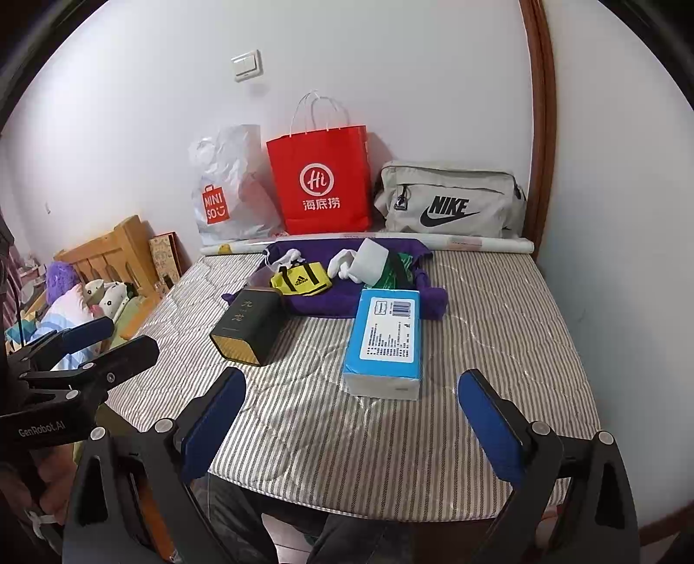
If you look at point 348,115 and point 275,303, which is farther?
point 348,115

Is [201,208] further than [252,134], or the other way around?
[201,208]

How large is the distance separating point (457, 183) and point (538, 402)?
487 mm

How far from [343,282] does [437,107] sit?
0.519m

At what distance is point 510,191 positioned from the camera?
20.87 inches

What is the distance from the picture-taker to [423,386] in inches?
13.19

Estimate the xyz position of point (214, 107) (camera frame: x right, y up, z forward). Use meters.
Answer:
(-0.418, 0.567, 0.577)

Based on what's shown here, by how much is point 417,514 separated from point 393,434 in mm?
106

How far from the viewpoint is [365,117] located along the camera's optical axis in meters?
0.587

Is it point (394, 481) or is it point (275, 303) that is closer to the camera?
point (394, 481)

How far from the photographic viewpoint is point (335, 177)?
1.938 feet

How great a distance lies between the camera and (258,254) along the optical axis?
663mm

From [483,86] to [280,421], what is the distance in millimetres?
849

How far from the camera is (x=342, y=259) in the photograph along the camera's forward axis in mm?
495

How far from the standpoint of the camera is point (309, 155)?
0.561 meters

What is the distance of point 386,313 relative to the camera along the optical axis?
365mm

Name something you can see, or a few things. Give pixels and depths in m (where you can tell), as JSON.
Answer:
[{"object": "white soft block", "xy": [369, 260], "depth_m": 0.453}, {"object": "wooden headboard", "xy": [113, 256]}, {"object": "blue box", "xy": [386, 343], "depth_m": 0.324}, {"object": "dark green tin", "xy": [250, 328], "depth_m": 0.365}, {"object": "green packet", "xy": [395, 271], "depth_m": 0.474}, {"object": "purple cloth", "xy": [330, 304], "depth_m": 0.439}]

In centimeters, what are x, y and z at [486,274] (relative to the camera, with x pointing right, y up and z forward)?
(28.0, 4.4, 50.9)
